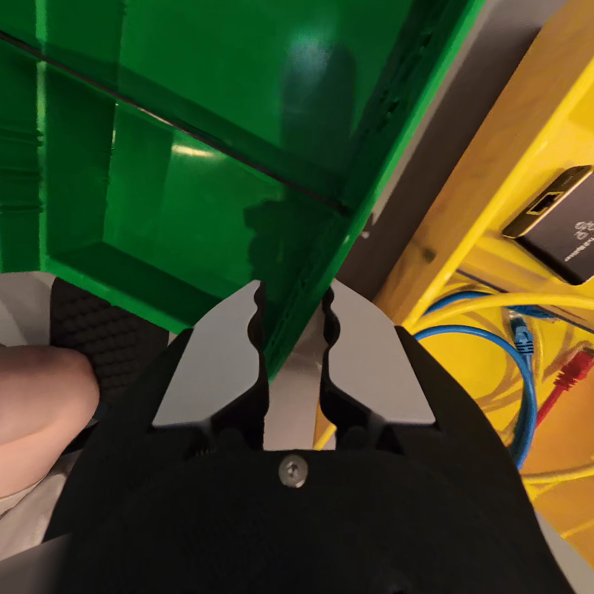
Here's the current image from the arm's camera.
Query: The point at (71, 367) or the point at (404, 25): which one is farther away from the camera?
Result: point at (71, 367)
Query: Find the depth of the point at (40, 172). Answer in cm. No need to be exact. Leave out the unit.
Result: 17
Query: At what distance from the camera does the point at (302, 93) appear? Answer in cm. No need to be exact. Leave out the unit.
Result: 17
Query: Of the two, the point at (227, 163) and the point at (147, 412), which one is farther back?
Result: point at (227, 163)
